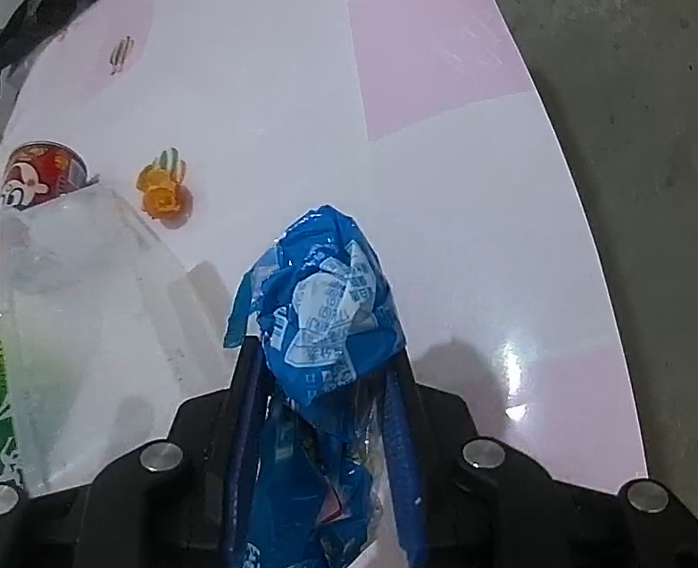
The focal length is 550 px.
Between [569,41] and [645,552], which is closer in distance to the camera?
[645,552]

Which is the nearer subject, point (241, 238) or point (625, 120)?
point (241, 238)

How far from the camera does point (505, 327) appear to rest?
16.9 centimetres

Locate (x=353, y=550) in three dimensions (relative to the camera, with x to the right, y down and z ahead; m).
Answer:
(0.002, 0.059, 0.111)

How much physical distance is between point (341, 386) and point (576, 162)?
667mm

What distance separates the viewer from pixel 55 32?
0.932 metres

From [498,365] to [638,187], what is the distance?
0.560 metres

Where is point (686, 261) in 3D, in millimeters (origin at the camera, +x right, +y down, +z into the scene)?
(392, -15, 552)

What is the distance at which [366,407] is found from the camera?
0.107m

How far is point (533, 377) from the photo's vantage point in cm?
15.9

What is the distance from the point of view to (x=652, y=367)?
0.549m

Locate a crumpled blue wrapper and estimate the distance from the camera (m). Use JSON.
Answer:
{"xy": [323, 317], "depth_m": 0.100}

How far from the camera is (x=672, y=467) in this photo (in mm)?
502

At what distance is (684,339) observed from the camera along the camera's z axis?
53.3 centimetres

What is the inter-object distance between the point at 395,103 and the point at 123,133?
238 mm

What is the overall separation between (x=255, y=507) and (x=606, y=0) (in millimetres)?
859

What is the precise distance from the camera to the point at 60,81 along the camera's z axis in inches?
20.89
